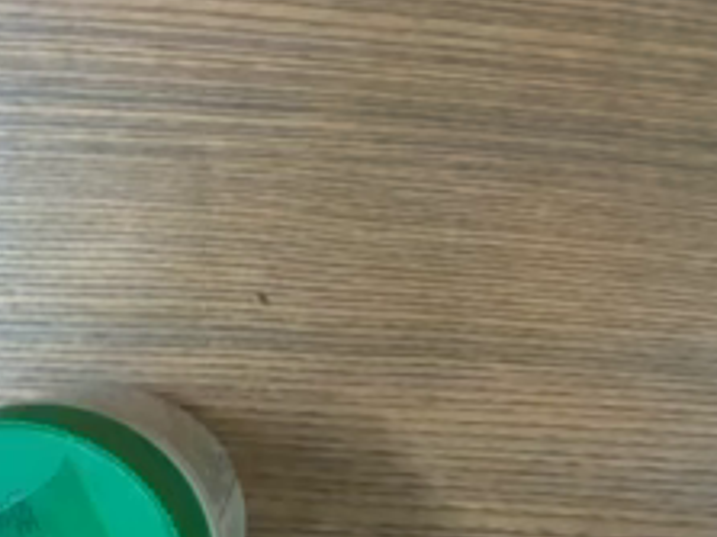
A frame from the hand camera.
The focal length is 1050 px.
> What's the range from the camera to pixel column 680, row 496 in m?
0.271 m
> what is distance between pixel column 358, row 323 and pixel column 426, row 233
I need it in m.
0.030 m
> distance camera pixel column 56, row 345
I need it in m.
0.277 m
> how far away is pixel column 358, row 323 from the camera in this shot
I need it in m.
0.276 m
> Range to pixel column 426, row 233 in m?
0.277 m
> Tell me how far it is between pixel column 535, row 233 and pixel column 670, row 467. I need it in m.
0.073 m
